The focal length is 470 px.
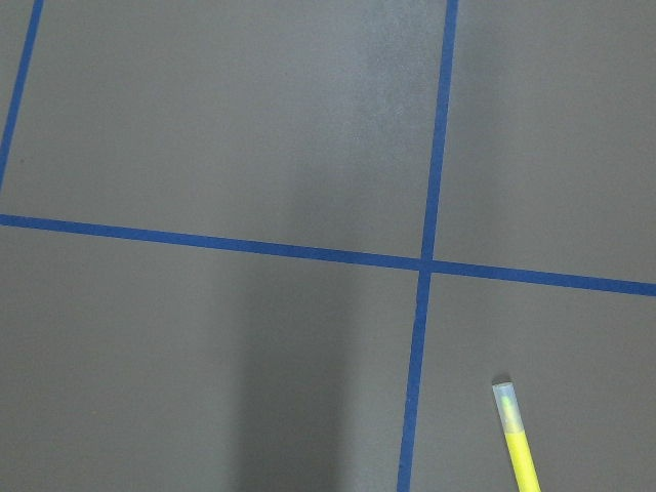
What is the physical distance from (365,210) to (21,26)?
38.4 centimetres

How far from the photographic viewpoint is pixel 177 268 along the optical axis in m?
0.414

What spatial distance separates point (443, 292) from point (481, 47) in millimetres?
216

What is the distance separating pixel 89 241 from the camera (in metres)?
0.425

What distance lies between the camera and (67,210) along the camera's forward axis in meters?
0.431

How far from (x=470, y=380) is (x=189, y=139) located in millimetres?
319

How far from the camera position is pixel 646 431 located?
0.364 meters

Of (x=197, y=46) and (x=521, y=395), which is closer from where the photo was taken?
(x=521, y=395)

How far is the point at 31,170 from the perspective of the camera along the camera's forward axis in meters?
0.439

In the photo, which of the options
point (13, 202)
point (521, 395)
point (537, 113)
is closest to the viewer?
point (521, 395)

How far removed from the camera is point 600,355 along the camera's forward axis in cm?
37.3

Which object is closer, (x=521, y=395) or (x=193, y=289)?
(x=521, y=395)

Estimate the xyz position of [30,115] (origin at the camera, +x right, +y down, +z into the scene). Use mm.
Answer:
(-282, -122, 447)

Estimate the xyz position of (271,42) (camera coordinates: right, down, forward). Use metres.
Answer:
(-0.052, -0.184, 0.432)

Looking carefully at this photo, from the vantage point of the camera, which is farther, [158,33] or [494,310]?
[158,33]

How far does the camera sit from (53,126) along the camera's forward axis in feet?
1.452

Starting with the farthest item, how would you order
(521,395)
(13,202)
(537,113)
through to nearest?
(13,202), (537,113), (521,395)

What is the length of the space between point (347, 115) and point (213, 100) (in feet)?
0.405

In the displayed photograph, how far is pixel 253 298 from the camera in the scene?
405 mm

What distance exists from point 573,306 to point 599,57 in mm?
213

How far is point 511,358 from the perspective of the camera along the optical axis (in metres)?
0.379

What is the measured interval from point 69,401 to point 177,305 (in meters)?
0.125

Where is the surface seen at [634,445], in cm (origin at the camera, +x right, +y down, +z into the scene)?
(23.7, 15.6, 36.3)
